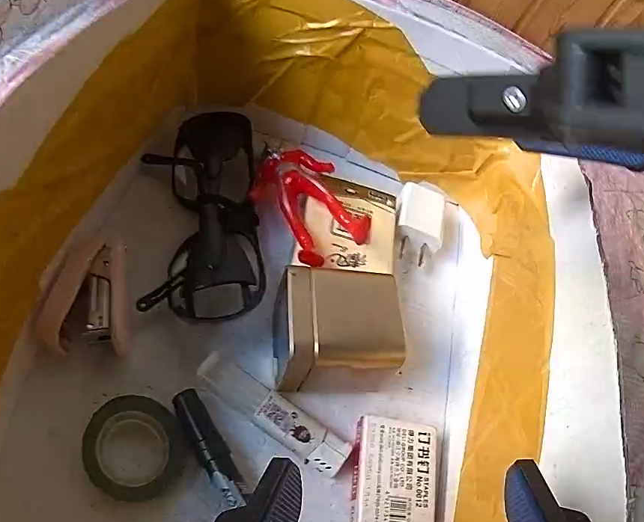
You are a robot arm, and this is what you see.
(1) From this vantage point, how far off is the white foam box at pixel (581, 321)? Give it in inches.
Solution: About 5.8 in.
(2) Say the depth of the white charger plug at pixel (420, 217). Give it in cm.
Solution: Around 28.4 cm.
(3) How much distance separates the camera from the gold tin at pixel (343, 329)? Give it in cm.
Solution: 19.4 cm or so.
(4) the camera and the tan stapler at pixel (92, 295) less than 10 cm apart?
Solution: Nope
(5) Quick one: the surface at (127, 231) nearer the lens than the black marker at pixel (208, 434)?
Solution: Nope
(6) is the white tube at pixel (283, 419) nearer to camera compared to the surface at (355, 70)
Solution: Yep
